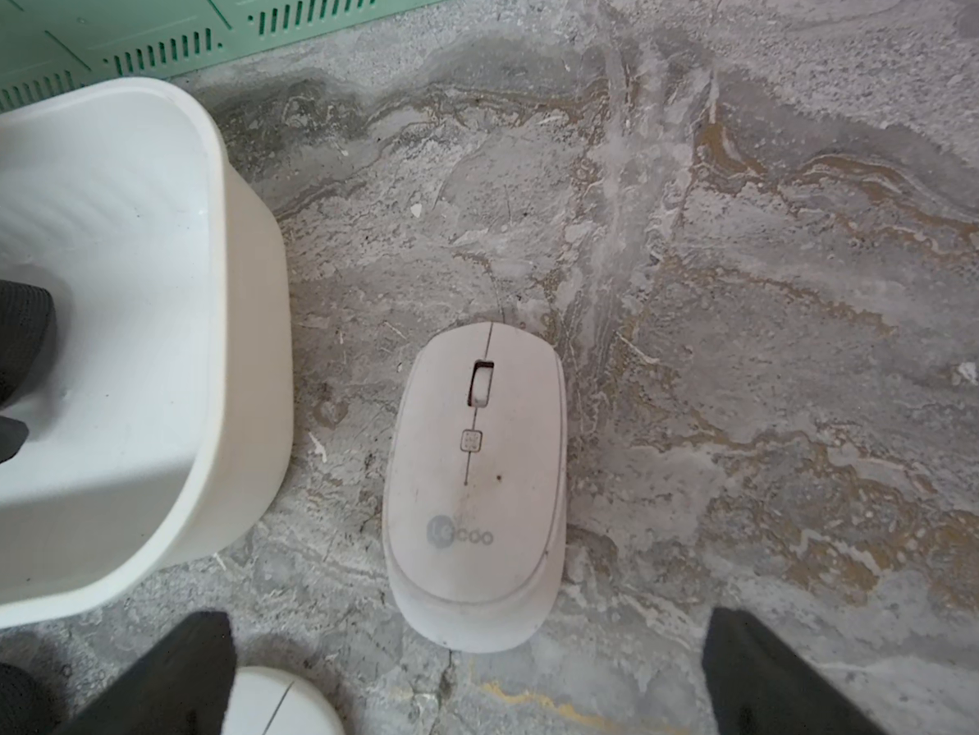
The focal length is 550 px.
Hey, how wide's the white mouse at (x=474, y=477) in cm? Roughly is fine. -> 6
